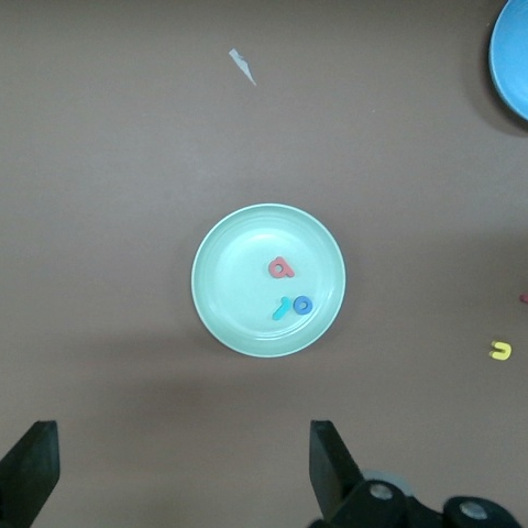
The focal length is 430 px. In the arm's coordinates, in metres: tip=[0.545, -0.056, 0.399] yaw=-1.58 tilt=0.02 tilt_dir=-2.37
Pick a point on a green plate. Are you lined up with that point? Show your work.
Green plate: at (239, 297)
Going straight down, the gripper lands at: (201, 287)
Offset right in the image ≈ 0.049 m
Offset up in the image ≈ -0.017 m
Image right, in the arm's axes = (cos(yaw), sin(yaw)) = (cos(-1.58), sin(-1.58)) = (-0.009, -1.000)
Image up, in the arm's axes = (-sin(yaw), cos(yaw)) = (1.000, -0.009)
Move = offset right × image right + offset up × image up = 0.049 × (-0.009, -1.000) + (-0.017) × (1.000, -0.009) = (-0.017, -0.049) m
Goal = tip + move = (0.545, -0.056) + (-0.017, -0.049) = (0.528, -0.105) m
Length of the move = √((-0.017)² + (-0.049)²) = 0.052 m
Lined up (within 0.02 m)? 0.052 ≥ 0.02, so no
